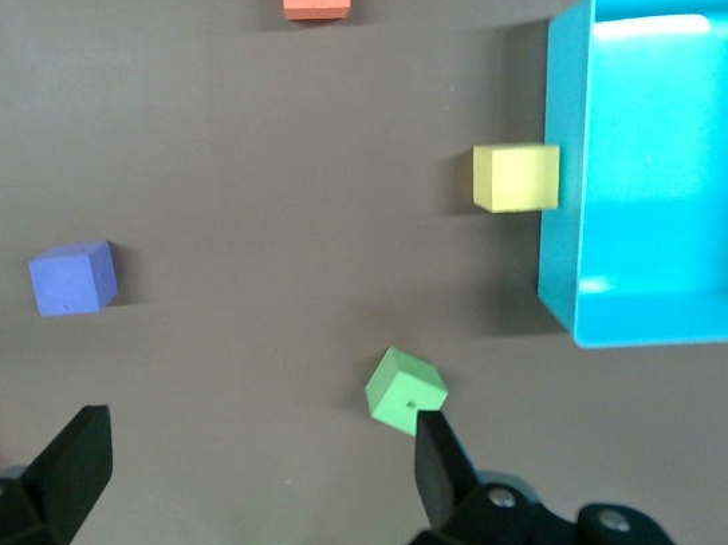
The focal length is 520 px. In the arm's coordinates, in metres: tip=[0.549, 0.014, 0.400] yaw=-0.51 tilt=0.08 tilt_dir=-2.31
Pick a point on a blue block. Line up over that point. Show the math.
Blue block: at (74, 280)
Where the gripper would land: (294, 216)
Error right in the image ≈ -0.220 m
Error up in the image ≈ -0.053 m
Image right, in the arm's axes = (cos(yaw), sin(yaw)) = (cos(-0.51), sin(-0.51)) = (0.873, -0.488)
Image up, in the arm's axes = (-sin(yaw), cos(yaw)) = (0.488, 0.873)
Move = error right × image right + error up × image up = -0.220 × (0.873, -0.488) + (-0.053) × (0.488, 0.873) = (-0.218, 0.061) m
Target = tip + move = (0.549, 0.014) + (-0.218, 0.061) = (0.331, 0.075) m
Length of the move = √((-0.218)² + 0.061²) = 0.226 m
Already lined up (within 0.02 m)? 0.226 ≥ 0.02, so no
